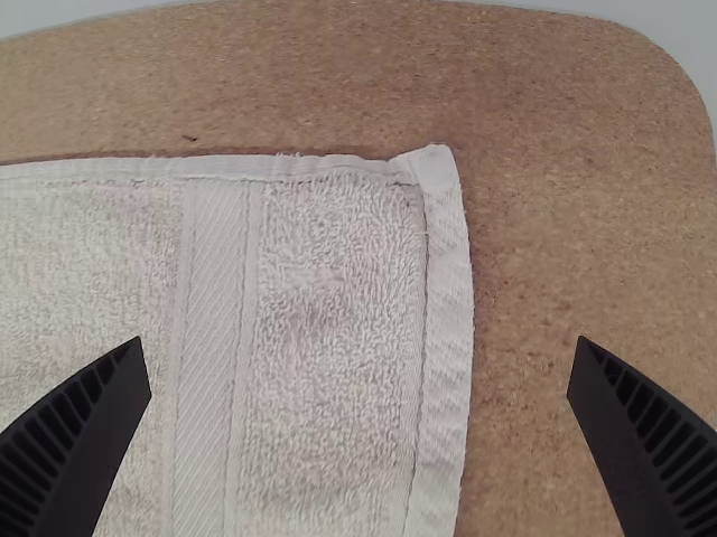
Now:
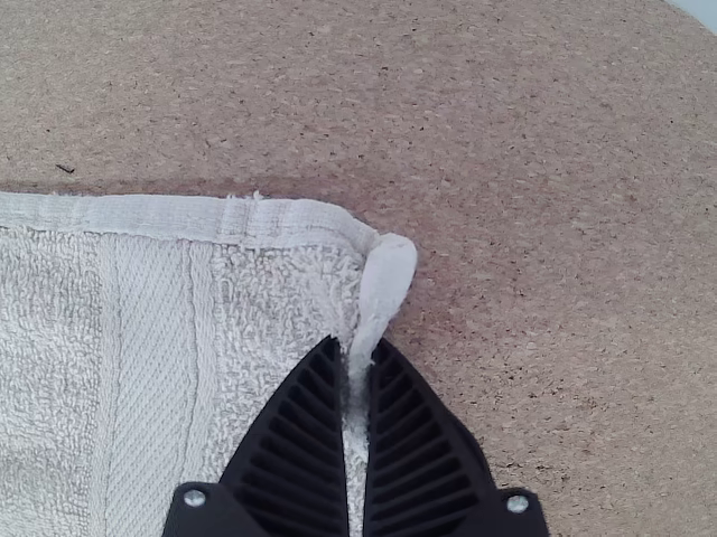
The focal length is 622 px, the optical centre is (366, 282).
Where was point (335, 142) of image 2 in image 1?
[383, 123]
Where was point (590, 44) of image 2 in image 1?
[561, 57]
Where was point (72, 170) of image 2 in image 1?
[195, 139]
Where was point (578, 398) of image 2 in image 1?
[555, 299]
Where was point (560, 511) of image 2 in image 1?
[546, 389]
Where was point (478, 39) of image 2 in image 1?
[481, 56]
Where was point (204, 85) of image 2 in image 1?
[294, 85]
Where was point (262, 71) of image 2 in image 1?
[334, 76]
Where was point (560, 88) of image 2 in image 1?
[538, 88]
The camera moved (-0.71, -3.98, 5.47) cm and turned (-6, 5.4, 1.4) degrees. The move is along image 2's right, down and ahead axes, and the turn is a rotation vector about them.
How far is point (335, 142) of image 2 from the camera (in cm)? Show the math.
Same point in image 1: (383, 123)
Lens distortion: small
Corrected for the turn = (383, 123) rotated by (6, -5.4, -1.4) degrees = (319, 51)
Shift in y = 51 - 142 = -91 px
Pixels from centre = 51 - 282 = -231 px
Depth = (focal length × move down - pixels from centre × move ahead) / shift = (622 × (-3.98) - (-231) × 5.47) / (-91) = (-2475.56 - (-1263.57)) / (-91) = -1211.99 / (-91) = 13.3 cm
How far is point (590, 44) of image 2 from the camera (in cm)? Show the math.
Same point in image 1: (561, 57)
Lens distortion: too large to triangulate
Depth ≈ 12.7 cm
